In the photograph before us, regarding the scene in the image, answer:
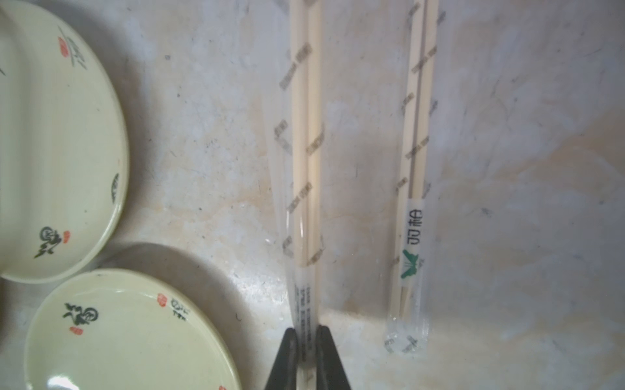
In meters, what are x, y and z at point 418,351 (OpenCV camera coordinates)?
(0.059, 0.072, 0.117)

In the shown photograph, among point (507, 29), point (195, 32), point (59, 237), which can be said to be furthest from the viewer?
point (59, 237)

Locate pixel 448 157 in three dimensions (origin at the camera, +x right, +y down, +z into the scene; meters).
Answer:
(0.067, -0.022, 0.104)

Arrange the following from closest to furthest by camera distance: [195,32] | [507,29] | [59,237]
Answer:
[507,29]
[195,32]
[59,237]

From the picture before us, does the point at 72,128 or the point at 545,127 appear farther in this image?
the point at 72,128

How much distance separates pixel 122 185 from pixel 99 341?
0.337 ft

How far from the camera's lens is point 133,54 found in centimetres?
12.3

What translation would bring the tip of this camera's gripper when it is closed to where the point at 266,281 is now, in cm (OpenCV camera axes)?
(-2.5, -1.1, 3.1)

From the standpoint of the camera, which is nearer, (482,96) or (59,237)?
(482,96)

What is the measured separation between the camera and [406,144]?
0.349 ft

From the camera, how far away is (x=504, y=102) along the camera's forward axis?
9.8 cm

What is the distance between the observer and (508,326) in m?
0.109

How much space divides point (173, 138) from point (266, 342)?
12.3cm

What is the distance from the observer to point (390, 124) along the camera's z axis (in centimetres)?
10.6

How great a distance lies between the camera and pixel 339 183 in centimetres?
11.3

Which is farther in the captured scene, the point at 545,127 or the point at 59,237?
the point at 59,237

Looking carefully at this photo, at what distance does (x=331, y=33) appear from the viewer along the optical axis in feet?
0.348

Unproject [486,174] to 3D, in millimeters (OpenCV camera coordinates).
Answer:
(84, -15, 103)

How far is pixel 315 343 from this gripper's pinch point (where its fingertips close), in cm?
0.7

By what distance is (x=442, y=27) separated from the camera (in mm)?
98

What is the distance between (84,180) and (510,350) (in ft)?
0.827

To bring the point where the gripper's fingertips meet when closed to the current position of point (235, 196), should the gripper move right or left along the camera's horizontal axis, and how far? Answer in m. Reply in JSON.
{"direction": "left", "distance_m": 0.041}

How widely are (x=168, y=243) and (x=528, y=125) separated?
19.4cm

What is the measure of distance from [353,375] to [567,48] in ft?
0.579

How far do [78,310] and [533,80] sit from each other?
0.270m

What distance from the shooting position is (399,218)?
110 millimetres

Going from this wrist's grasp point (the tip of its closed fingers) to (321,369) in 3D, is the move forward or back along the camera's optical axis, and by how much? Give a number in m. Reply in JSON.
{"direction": "back", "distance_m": 0.023}
